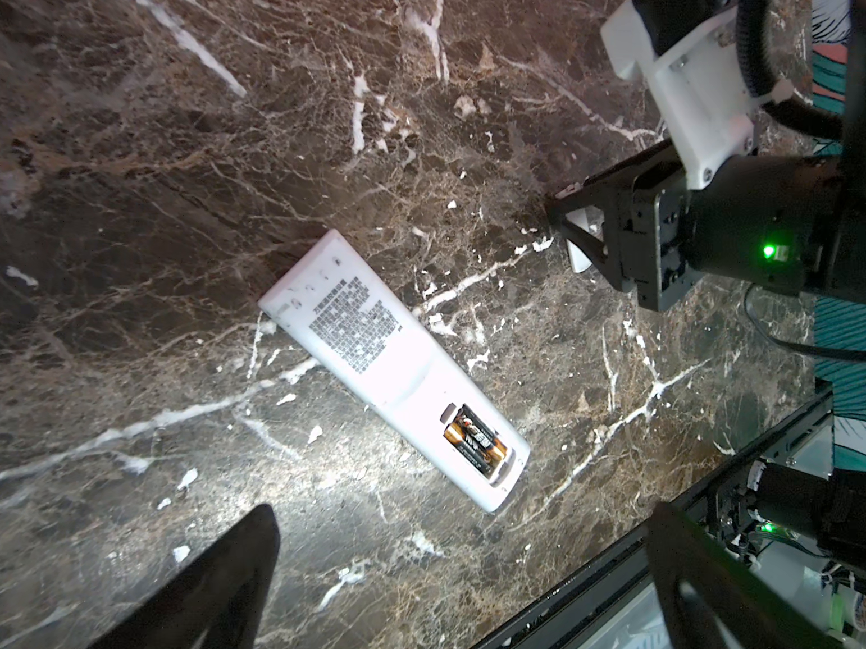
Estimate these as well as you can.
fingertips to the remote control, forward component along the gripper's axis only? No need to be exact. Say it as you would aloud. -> One hundred three millimetres.
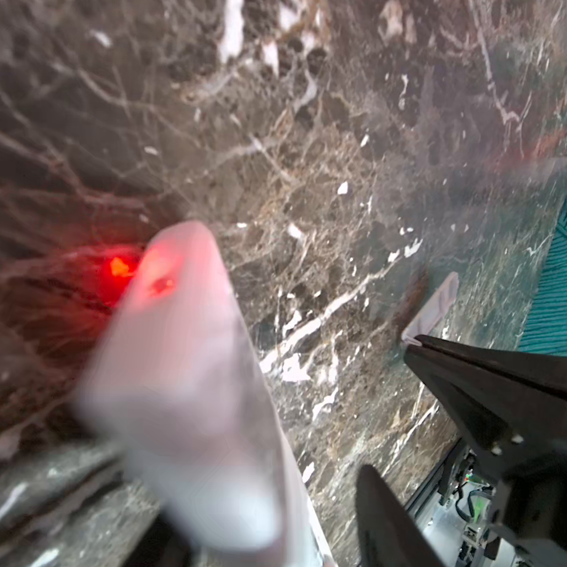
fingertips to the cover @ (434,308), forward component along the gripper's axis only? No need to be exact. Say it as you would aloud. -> One hundred forty-three millimetres.
